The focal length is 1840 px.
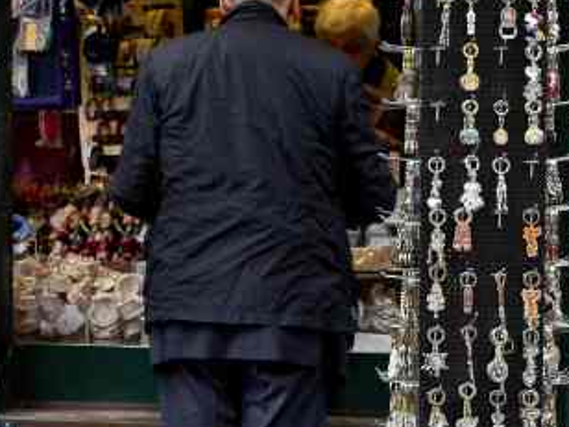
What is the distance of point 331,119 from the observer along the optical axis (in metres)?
4.80

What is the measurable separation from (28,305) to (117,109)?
1.07 m

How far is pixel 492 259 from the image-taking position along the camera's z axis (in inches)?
173

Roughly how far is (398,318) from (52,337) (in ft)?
4.64

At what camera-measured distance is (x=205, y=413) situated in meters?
4.81

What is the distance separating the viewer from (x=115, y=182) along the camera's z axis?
4.89 metres

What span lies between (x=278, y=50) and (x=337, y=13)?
129cm

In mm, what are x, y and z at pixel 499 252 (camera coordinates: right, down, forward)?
(515, 93, 4400)

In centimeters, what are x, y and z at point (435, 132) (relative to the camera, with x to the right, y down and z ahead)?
(36, -19, 441)

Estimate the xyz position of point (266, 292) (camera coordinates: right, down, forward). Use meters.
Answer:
(-0.04, 0.20, 4.68)

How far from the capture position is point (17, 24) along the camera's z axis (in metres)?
6.03

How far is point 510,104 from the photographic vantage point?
4.40m

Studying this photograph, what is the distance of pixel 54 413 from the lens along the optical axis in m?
5.32

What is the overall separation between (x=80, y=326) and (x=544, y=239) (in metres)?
1.68

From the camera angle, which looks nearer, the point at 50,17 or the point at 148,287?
the point at 148,287

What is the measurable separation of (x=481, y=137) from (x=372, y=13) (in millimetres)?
1749

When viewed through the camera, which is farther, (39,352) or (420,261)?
(39,352)

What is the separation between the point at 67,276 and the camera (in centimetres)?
569

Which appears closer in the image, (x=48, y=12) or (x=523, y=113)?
(x=523, y=113)

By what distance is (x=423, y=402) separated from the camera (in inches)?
174

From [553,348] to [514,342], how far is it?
10 centimetres
